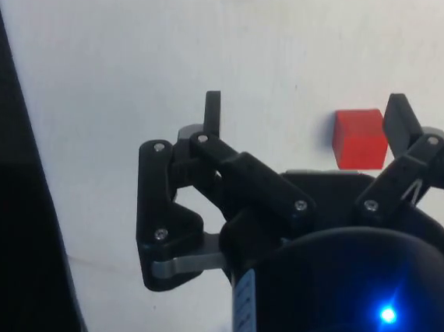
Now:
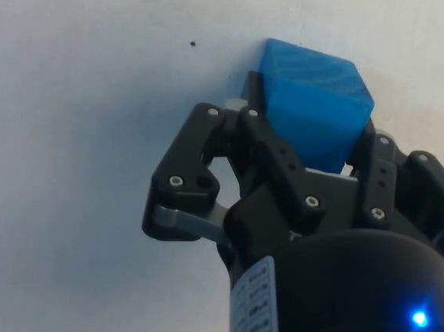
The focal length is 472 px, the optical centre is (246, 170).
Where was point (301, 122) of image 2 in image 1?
out of view
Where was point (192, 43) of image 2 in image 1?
out of view
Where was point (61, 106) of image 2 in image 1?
out of view
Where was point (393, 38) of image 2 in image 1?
out of view
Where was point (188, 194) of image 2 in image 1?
moved
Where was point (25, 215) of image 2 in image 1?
[79, 45]
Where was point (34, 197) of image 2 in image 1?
[85, 31]
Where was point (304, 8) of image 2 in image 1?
out of view
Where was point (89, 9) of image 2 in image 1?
out of view
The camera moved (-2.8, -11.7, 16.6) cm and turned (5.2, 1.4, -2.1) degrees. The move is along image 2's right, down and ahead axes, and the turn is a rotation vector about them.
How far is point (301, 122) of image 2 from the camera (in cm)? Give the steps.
In image 1: out of view, so can't triangulate
Estimated depth ≈ 20.8 cm
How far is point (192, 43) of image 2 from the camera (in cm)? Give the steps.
In image 1: out of view, so can't triangulate
Estimated depth ≈ 25.2 cm
